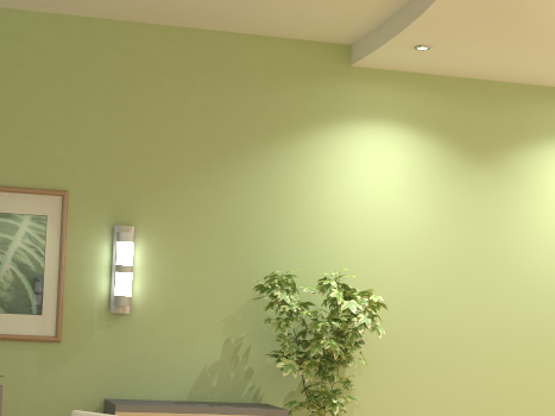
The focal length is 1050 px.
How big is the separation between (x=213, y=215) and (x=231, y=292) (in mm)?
538

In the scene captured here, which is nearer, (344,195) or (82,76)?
(82,76)

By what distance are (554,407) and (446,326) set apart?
1.03 metres

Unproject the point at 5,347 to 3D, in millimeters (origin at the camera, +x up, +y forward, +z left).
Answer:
(-899, 6640, 1754)

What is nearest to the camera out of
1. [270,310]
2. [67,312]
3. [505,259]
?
[67,312]

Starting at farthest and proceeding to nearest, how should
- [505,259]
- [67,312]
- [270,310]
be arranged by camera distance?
[505,259]
[270,310]
[67,312]

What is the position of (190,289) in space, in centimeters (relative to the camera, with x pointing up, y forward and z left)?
(-55, 706, 58)

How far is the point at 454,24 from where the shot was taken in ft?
21.4

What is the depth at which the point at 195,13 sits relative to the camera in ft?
22.7

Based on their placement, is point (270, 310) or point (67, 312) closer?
point (67, 312)

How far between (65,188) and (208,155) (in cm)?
100

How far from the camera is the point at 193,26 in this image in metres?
7.21

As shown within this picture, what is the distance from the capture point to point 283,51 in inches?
292

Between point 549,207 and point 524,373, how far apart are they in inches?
48.4

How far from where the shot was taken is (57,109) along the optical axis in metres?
6.89

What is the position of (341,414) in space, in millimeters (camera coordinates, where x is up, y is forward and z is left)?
(-1429, 7314, -443)

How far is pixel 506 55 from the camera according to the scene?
7.20 m

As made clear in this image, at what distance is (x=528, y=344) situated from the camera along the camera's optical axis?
307 inches

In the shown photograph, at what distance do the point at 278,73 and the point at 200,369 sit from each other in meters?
2.11

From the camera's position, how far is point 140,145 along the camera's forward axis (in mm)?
7045

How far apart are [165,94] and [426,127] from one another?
1.90 m

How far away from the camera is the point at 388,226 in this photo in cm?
755

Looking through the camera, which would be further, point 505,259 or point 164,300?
point 505,259
